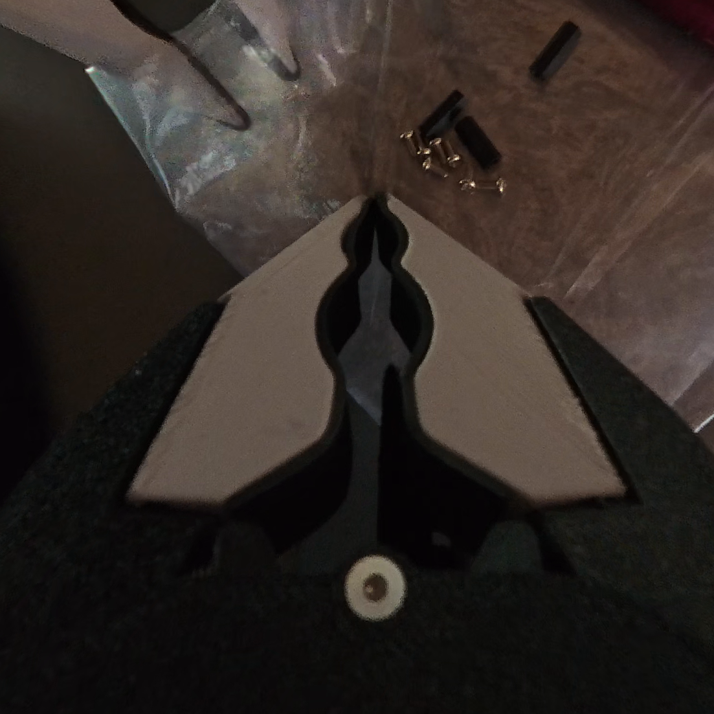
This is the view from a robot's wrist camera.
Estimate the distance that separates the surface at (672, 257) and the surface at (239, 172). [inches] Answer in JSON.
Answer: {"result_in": 4.9}
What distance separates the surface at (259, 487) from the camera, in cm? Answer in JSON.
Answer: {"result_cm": 7.0}
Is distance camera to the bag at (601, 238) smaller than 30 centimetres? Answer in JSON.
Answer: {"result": true}
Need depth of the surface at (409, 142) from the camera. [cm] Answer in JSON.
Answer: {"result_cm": 14.2}
